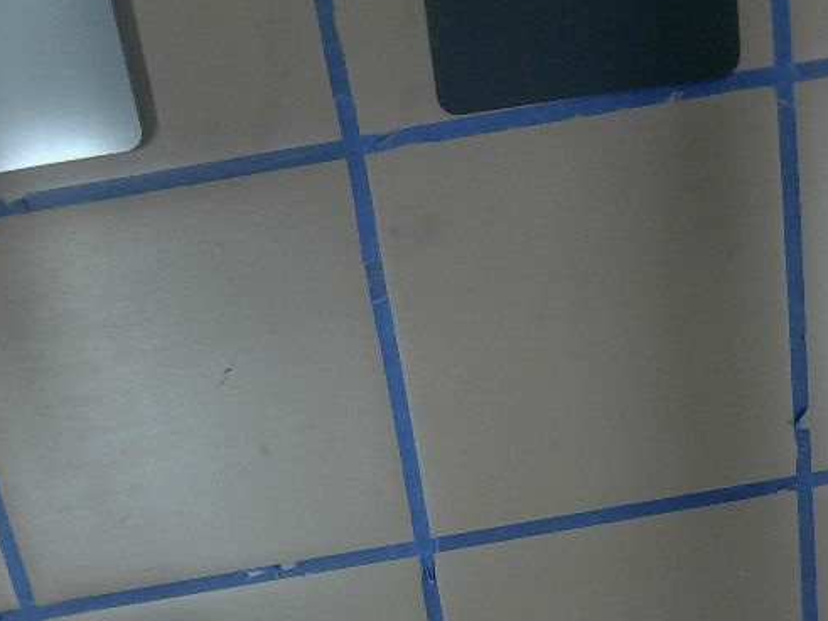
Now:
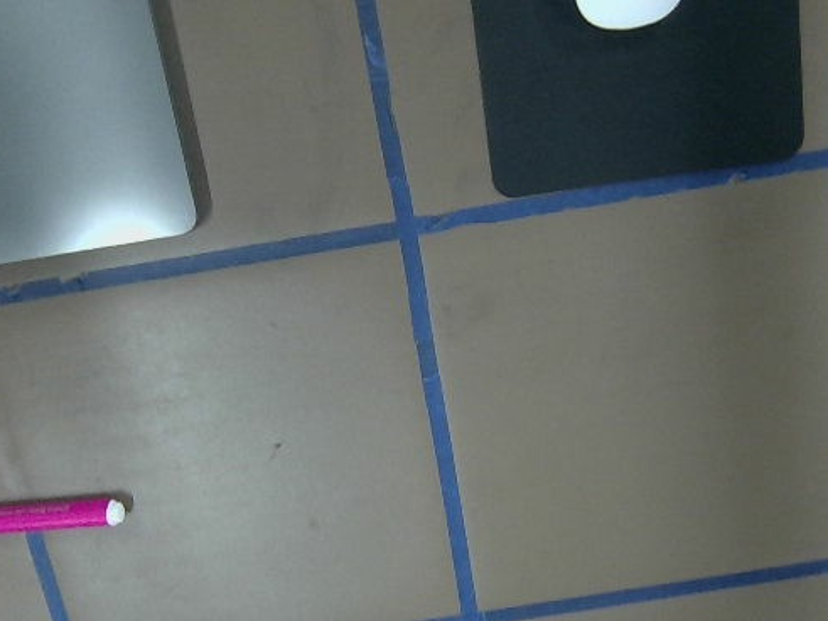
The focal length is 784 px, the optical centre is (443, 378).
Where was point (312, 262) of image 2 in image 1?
[259, 182]
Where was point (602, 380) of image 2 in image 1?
[549, 301]
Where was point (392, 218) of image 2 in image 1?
[338, 137]
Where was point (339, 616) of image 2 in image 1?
[293, 545]
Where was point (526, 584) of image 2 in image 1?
[479, 509]
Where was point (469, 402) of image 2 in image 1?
[418, 324]
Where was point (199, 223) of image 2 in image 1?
[145, 142]
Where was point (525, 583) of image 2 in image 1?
[477, 507]
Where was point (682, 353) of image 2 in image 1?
[626, 273]
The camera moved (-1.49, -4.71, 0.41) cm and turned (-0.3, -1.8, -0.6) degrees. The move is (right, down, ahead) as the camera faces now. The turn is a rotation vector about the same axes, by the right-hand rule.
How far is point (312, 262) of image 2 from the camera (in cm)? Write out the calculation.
Same point in image 1: (259, 182)
Lens distortion: small
With the camera's turn undone = (259, 182) rotated by (0.3, 1.8, 0.6) degrees = (287, 177)
Shift in y = 177 - 262 = -85 px
Pixels from centre = 177 - 378 = -201 px
Depth = (focal length × move down - pixels from centre × move ahead) / shift = (784 × (-4.71) - (-201) × 0.41) / (-85) = (-3692.64 - (-82.41)) / (-85) = -3610.23 / (-85) = 42.5 cm
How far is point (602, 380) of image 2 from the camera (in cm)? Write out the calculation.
Same point in image 1: (549, 301)
Lens distortion: small
With the camera's turn undone = (549, 301) rotated by (0.3, 1.8, 0.6) degrees = (575, 298)
Shift in y = 298 - 380 = -82 px
Pixels from centre = 298 - 378 = -80 px
Depth = (focal length × move down - pixels from centre × move ahead) / shift = (784 × (-4.71) - (-80) × 0.41) / (-82) = (-3692.64 - (-32.8)) / (-82) = -3659.84 / (-82) = 44.6 cm
